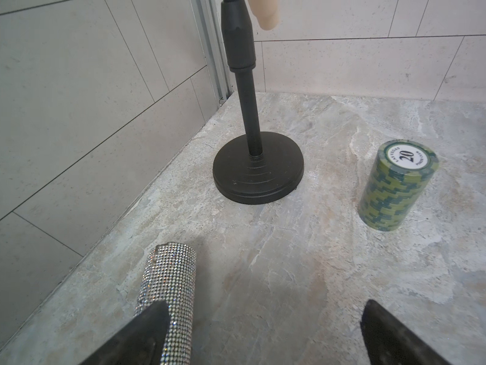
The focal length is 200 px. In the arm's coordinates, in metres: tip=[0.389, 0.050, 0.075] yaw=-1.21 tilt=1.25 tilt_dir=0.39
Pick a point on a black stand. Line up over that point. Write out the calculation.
Black stand: at (258, 167)
Spot straight below the gripper: (274, 339)
Offset right in the picture ≈ -0.012 m
Offset up in the picture ≈ 0.154 m
Picture right, in the arm's axes = (cos(yaw), sin(yaw)) = (cos(-1.21), sin(-1.21)) = (0.353, -0.936)
Picture up, in the arm's axes = (-sin(yaw), cos(yaw)) = (0.936, 0.353)
Move = offset right × picture right + offset up × picture up = -0.012 × (0.353, -0.936) + 0.154 × (0.936, 0.353) = (0.140, 0.066) m
New position = tip + move = (0.389, 0.050) + (0.140, 0.066) = (0.529, 0.116) m
Distance to move = √(0.140² + 0.066²) = 0.155 m
Lined up already (within 0.02 m)? 0.155 ≥ 0.02, so no
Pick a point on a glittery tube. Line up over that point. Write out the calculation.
Glittery tube: at (171, 284)
Spot straight below the gripper: (274, 339)
Offset right in the picture ≈ -0.070 m
Offset up in the picture ≈ 0.027 m
Picture right, in the arm's axes = (cos(yaw), sin(yaw)) = (cos(-1.21), sin(-1.21)) = (0.353, -0.936)
Picture up, in the arm's axes = (-sin(yaw), cos(yaw)) = (0.936, 0.353)
Move = offset right × picture right + offset up × picture up = -0.070 × (0.353, -0.936) + 0.027 × (0.936, 0.353) = (0.001, 0.075) m
New position = tip + move = (0.389, 0.050) + (0.001, 0.075) = (0.390, 0.125) m
Distance to move = √(0.001² + 0.075²) = 0.075 m
Lined up already (within 0.02 m)? 0.075 ≥ 0.02, so no
